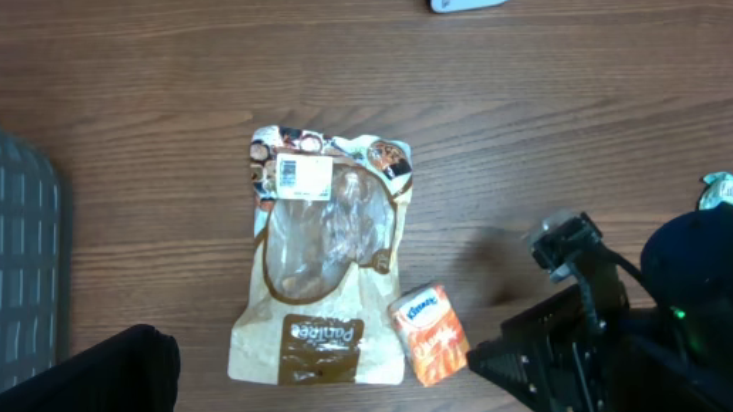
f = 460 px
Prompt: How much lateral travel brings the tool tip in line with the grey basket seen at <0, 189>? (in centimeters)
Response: 27.1cm left.

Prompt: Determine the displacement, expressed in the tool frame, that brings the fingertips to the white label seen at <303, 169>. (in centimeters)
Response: 8.1cm left, 9.2cm down, 30.5cm forward.

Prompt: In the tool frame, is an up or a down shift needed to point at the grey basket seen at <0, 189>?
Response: Down.

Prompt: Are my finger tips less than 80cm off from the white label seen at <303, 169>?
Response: Yes.

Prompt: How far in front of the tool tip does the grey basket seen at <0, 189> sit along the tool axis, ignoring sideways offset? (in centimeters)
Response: 21.1cm.

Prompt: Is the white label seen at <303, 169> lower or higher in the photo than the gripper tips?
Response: Higher.

